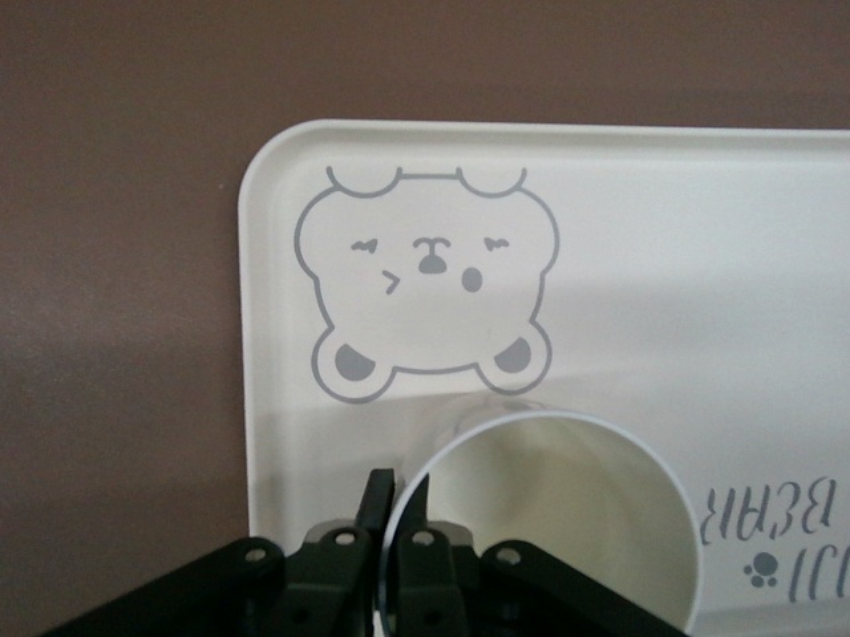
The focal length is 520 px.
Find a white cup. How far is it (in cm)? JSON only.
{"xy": [562, 481], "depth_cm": 19.4}
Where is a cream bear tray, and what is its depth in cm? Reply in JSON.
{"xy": [647, 279], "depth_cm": 21.2}
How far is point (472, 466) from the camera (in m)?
0.20
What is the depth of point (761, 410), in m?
0.22
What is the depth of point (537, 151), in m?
0.20
